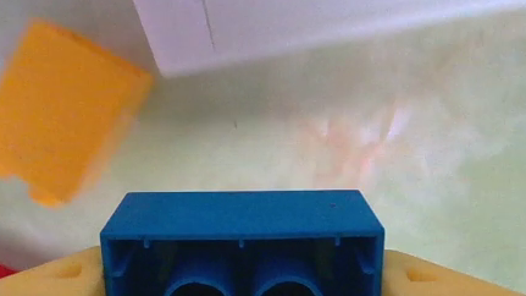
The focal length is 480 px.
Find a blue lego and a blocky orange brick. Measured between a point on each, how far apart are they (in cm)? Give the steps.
Blue lego: pixel (239, 290), depth ≈ 8.7 cm
Blocky orange brick: pixel (57, 114), depth ≈ 12.4 cm
Gap across the image ≈ 5.6 cm
Depth gap = 12.4 - 8.7 = 3.7 cm
Distance = sqrt(gap across the image^2 + depth gap^2) = sqrt(5.6^2 + 3.7^2) = 6.7 cm
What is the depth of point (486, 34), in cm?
15.8
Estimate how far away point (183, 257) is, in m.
0.08
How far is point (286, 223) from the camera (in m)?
0.08
